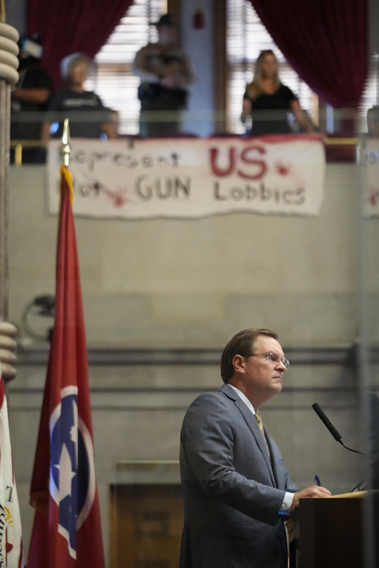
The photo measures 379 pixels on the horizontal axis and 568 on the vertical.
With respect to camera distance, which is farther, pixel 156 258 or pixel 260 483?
pixel 156 258

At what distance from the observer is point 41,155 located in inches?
345

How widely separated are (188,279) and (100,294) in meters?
0.51

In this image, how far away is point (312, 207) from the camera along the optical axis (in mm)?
9414

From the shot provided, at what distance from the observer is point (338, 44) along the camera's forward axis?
544 inches

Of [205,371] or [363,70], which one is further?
[363,70]

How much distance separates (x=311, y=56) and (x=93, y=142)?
17.4ft

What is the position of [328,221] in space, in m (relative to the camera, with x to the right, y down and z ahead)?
(0.74, -0.33, 9.32)

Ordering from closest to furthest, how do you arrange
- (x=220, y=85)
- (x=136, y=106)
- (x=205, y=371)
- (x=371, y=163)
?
(x=371, y=163), (x=205, y=371), (x=136, y=106), (x=220, y=85)

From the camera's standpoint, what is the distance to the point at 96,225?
9.01 metres

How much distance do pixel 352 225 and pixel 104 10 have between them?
18.5 feet

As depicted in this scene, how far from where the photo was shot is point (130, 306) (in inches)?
342

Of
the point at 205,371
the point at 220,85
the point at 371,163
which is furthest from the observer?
the point at 220,85

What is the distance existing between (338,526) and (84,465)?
1450mm

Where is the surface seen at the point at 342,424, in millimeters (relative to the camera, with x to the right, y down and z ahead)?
(541, 499, 6238)

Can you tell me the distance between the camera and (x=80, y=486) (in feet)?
18.7

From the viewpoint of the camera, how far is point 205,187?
369 inches

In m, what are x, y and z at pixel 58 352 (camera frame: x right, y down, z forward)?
(-0.44, 0.23, 5.87)

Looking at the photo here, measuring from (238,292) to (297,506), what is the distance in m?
4.29

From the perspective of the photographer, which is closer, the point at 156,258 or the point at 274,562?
the point at 274,562

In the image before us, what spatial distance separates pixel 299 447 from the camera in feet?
22.8

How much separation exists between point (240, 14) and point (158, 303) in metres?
5.94

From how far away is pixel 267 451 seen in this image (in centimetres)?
518
